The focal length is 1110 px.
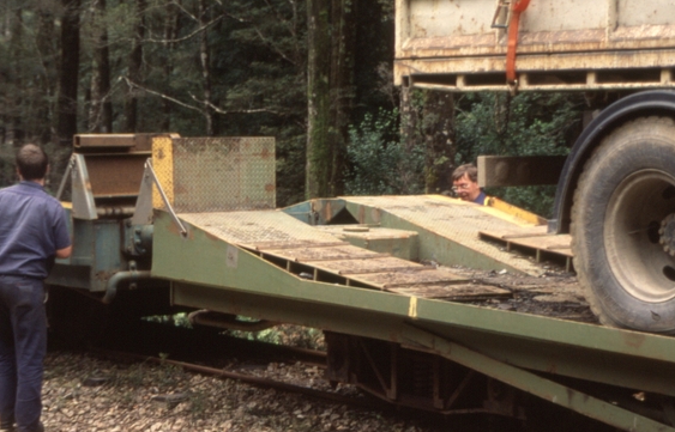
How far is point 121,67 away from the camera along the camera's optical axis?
30.2m

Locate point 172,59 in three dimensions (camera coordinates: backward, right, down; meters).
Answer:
(-26.38, -3.92, -3.73)

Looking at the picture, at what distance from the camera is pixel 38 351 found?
24.0 ft

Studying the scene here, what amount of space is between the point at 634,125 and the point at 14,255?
4.16 m

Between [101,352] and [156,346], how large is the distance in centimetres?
67

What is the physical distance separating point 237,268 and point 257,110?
16178mm

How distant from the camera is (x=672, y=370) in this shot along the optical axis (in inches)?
186

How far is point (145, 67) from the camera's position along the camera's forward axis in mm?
26122

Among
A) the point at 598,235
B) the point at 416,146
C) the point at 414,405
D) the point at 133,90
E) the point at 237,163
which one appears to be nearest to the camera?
the point at 598,235

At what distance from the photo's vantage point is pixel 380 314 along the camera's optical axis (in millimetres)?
5980

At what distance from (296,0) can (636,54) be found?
61.4ft

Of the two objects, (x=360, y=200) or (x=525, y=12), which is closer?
(x=525, y=12)

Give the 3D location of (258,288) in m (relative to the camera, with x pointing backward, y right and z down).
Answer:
(-6.53, -0.46, 0.43)

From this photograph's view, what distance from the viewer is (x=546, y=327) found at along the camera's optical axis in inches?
193

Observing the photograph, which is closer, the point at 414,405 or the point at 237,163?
the point at 414,405

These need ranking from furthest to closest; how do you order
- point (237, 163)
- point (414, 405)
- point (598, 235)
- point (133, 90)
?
point (133, 90)
point (237, 163)
point (414, 405)
point (598, 235)

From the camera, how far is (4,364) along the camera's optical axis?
7469mm

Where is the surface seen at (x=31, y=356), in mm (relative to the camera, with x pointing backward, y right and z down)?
(-7280, -1986, 912)

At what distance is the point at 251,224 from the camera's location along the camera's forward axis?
7.51 m

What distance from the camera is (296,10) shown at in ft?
75.8

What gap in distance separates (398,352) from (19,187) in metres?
2.78

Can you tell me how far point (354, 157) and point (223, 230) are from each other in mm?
11047

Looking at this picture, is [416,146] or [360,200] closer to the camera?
[360,200]
